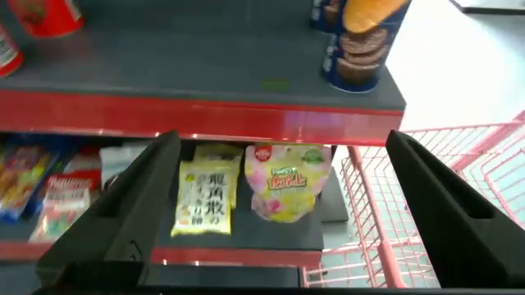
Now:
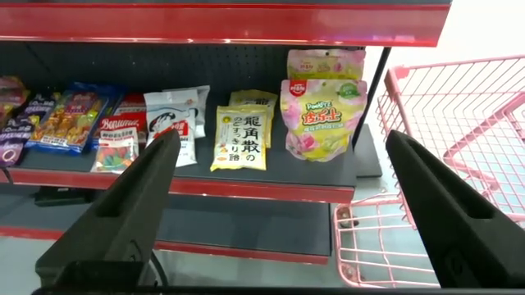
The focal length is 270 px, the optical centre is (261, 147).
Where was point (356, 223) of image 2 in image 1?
[325, 273]
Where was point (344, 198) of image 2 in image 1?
[312, 262]
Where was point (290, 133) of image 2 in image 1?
[256, 196]
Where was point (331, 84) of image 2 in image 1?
[296, 150]
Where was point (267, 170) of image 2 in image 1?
[232, 233]
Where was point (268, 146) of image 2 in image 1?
[233, 206]
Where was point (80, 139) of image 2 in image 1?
[20, 202]
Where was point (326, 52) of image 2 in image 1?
hidden
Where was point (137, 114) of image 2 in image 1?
[91, 172]
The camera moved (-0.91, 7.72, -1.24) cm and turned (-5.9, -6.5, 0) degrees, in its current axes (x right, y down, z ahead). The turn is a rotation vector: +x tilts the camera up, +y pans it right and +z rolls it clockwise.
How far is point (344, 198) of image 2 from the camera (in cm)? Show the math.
In image 1: (312, 262)
Lens distortion: small
Without the rotation = (312, 262) rotated by (5.9, 6.5, 0) degrees = (342, 233)
Shift in y = 233 - 198 = 35 px
Pixels from centre = 233 - 147 = 86 px
Depth = (focal length × move down - pixels from centre × move ahead) / shift = (270 × 7.72 - 86 × (-1.24)) / 35 = (2084.4 - (-106.64)) / 35 = 2191.04 / 35 = 62.6 cm
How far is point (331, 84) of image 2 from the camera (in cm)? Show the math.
In image 1: (296, 150)
Lens distortion: small
Without the rotation = (296, 150) rotated by (5.9, 6.5, 0) degrees = (328, 122)
Shift in y = 122 - 84 = 38 px
Pixels from centre = 122 - 147 = -25 px
Depth = (focal length × move down - pixels from centre × move ahead) / shift = (270 × 7.72 - (-25) × (-1.24)) / 38 = (2084.4 - 31) / 38 = 2053.4 / 38 = 54.0 cm
